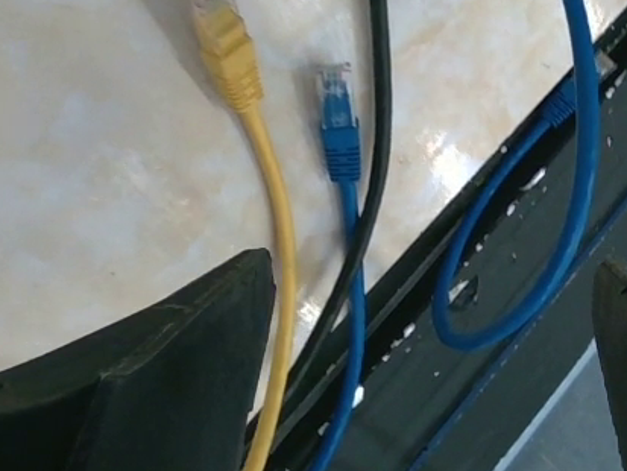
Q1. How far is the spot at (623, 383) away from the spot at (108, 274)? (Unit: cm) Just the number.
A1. 15.8

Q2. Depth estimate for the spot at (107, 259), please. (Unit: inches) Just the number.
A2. 8.5

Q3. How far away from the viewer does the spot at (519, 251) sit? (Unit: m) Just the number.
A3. 0.304

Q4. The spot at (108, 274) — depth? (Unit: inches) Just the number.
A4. 8.6

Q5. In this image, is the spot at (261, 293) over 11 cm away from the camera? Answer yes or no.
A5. Yes.

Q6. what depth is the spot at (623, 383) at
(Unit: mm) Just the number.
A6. 117

